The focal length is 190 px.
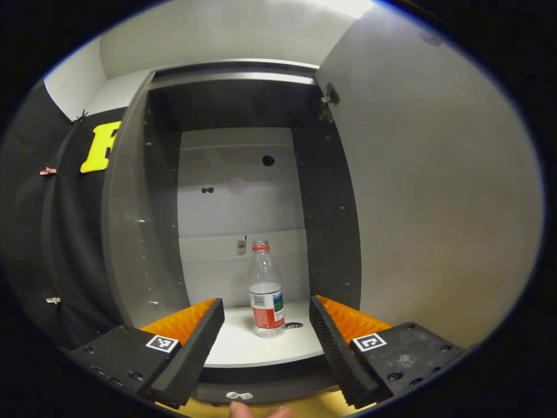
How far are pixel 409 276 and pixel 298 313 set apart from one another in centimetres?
33.7

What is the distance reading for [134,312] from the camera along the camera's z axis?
16.0cm

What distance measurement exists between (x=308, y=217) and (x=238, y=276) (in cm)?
25.5

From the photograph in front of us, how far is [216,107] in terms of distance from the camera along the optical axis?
0.39 metres

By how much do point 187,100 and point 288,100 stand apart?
250 mm

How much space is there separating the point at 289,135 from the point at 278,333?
633 millimetres

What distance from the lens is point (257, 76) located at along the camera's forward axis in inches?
11.65

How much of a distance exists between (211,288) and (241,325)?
0.14 m

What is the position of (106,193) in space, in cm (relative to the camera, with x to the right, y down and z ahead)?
(-22.4, -2.5, 16.4)

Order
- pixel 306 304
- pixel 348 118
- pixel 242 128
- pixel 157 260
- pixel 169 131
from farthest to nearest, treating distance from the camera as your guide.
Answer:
pixel 242 128 > pixel 306 304 > pixel 169 131 > pixel 157 260 > pixel 348 118

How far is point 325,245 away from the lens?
390 mm

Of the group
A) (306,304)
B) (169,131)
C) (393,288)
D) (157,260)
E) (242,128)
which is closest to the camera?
(393,288)

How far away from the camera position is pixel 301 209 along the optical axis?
53.4cm

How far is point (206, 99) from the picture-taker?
345mm

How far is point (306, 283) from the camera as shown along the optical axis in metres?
0.49

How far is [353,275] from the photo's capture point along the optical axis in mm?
278

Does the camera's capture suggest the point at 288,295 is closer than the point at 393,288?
No

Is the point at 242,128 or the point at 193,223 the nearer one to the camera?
the point at 193,223

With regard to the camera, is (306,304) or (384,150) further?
(306,304)

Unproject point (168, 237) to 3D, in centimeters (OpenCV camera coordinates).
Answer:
(-25.0, 7.3, 36.5)

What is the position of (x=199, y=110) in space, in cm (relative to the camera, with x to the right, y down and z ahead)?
(-20.0, -29.5, 39.0)

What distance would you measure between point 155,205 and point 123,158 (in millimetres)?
146

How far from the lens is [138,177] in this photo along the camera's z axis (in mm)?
246
